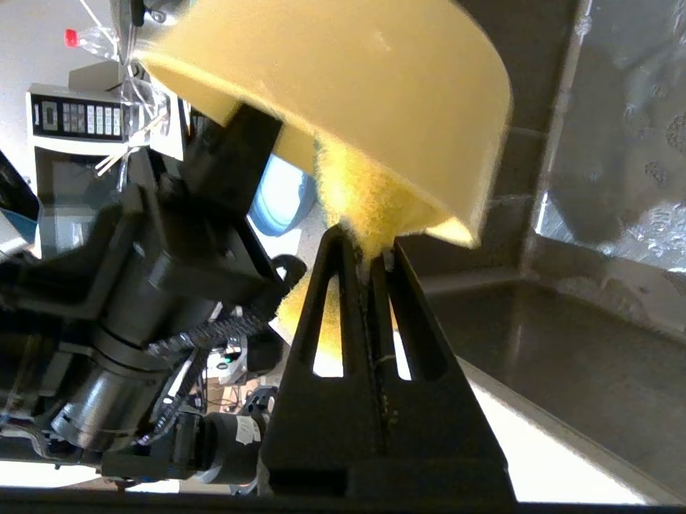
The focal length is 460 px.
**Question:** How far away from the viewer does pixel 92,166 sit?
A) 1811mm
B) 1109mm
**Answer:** B) 1109mm

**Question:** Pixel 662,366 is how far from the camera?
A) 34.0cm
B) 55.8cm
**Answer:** A) 34.0cm

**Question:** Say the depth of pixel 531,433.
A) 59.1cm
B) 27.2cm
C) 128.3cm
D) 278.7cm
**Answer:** B) 27.2cm

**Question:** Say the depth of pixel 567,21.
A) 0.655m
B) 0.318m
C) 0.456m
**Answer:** C) 0.456m

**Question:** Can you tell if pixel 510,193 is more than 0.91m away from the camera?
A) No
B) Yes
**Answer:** A) No

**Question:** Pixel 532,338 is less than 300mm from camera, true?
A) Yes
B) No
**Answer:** B) No

